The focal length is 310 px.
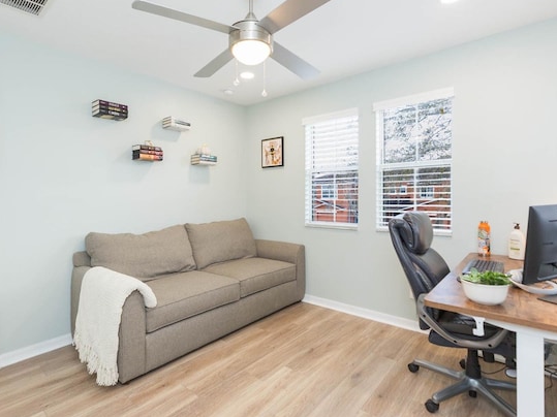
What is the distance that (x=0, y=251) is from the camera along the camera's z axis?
2205 mm

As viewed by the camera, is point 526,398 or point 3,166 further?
point 3,166

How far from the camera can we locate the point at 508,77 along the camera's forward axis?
2.50 metres

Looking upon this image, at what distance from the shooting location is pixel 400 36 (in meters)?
2.51

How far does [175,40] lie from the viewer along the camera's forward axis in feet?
8.08

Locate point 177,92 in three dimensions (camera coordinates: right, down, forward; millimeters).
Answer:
(-1155, -1318, 3436)

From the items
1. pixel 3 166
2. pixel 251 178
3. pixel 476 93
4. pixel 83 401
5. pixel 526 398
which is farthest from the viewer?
pixel 251 178

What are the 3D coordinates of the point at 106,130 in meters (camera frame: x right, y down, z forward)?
(-1.64, -0.74, 2.84)

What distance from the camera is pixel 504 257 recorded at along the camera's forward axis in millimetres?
2435

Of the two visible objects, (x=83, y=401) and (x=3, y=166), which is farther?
(x=3, y=166)

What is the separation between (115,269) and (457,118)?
319 centimetres

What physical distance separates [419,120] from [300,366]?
7.92ft

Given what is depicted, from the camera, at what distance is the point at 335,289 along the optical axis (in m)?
3.49

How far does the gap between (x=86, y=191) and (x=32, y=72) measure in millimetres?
1021

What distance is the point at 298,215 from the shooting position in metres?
3.79

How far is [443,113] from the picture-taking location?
282 cm

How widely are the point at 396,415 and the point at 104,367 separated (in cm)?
183

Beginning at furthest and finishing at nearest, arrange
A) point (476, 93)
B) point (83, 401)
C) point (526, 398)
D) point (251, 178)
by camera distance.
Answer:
point (251, 178), point (476, 93), point (83, 401), point (526, 398)

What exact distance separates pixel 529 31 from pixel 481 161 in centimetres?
99

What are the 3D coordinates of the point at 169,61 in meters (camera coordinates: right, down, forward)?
(-1.02, -1.38, 2.84)

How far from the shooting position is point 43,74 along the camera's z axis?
2.44 meters

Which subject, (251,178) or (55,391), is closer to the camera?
(55,391)

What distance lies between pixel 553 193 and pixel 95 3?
347 centimetres
